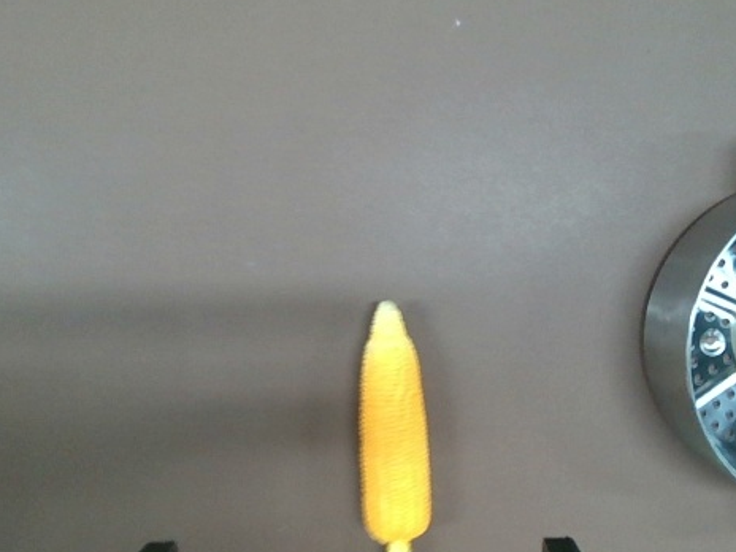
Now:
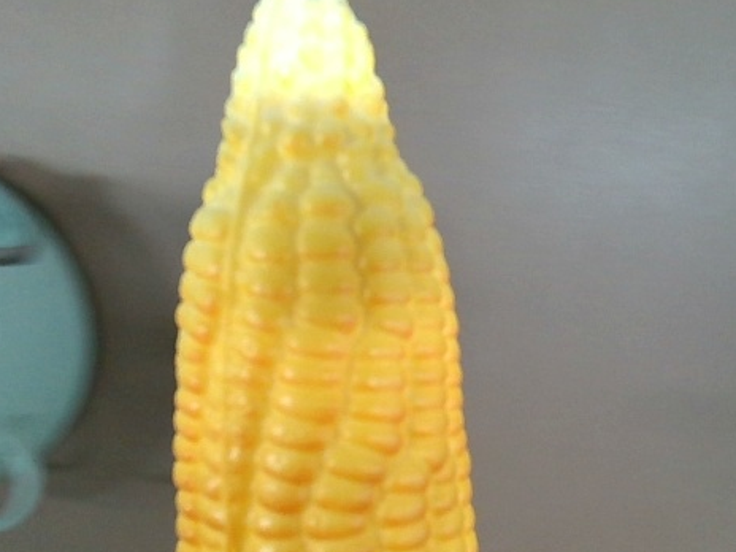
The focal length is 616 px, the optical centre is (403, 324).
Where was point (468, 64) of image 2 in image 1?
[118, 150]
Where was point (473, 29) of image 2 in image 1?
[117, 120]
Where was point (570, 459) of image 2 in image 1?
[277, 488]
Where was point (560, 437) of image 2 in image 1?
[264, 469]
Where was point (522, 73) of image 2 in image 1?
[165, 152]
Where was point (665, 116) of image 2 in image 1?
[294, 172]
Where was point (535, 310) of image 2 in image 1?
[217, 355]
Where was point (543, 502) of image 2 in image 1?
[262, 533]
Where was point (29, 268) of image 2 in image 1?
out of view
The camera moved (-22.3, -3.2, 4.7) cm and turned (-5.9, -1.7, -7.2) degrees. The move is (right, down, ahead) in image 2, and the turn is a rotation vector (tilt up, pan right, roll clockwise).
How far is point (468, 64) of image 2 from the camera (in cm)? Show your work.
Match in image 1: (118, 150)
Lens distortion: small
Without the rotation = (118, 150) rotated by (5.9, 1.7, 7.2) degrees = (158, 47)
Shift in x = 158 − 468 = -310 px
Pixels from centre = 158 − 403 = -245 px
Depth = (focal length × move right − pixels from centre × move ahead) / shift = (616 × (-22.3) − (-245) × 4.7) / (-310) = (-13736.8 − (-1151.5)) / (-310) = -12585.3 / (-310) = 40.6 cm
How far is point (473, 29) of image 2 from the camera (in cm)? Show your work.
Match in image 1: (117, 120)
Lens distortion: small
Without the rotation = (117, 120) rotated by (5.9, 1.7, 7.2) degrees = (160, 15)
Shift in x = 160 − 473 = -313 px
Pixels from centre = 160 − 403 = -243 px
Depth = (focal length × move right − pixels from centre × move ahead) / shift = (616 × (-22.3) − (-243) × 4.7) / (-313) = (-13736.8 − (-1142.1)) / (-313) = -12594.7 / (-313) = 40.2 cm
